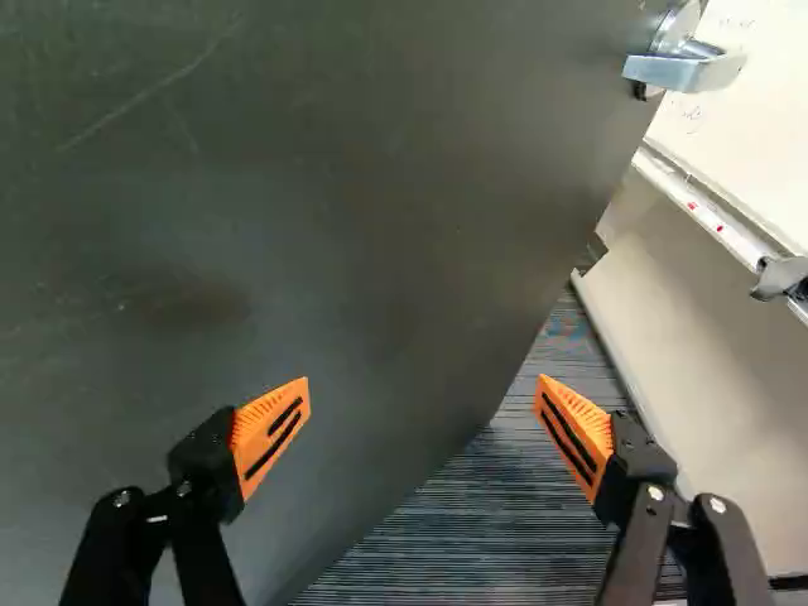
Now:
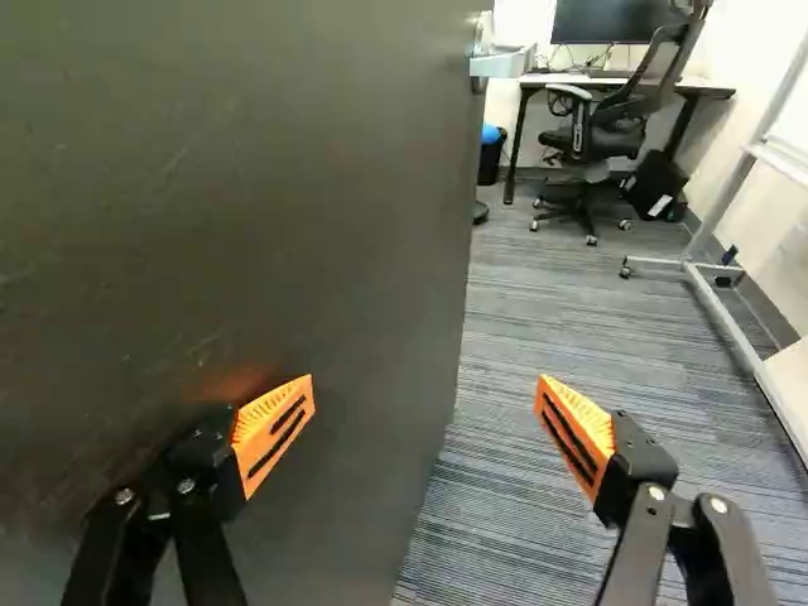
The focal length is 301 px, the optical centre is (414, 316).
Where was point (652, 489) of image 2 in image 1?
on the gripper
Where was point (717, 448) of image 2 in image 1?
[547, 339]
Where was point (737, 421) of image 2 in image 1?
[563, 319]
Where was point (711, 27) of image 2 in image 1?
out of view
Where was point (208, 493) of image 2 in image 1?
on the gripper
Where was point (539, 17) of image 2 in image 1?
out of view
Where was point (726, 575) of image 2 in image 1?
on the gripper
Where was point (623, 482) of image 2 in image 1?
on the gripper
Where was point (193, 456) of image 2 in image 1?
on the gripper
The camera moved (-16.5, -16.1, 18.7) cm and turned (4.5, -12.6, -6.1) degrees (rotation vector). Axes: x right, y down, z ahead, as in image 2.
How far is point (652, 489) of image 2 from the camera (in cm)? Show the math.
Match in image 1: it moves with the camera, so can't triangulate
Estimated depth ≈ 10.4 cm
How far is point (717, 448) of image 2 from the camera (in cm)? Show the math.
Match in image 1: (547, 339)
Lens distortion: too large to triangulate
Estimated depth ≈ 96.6 cm
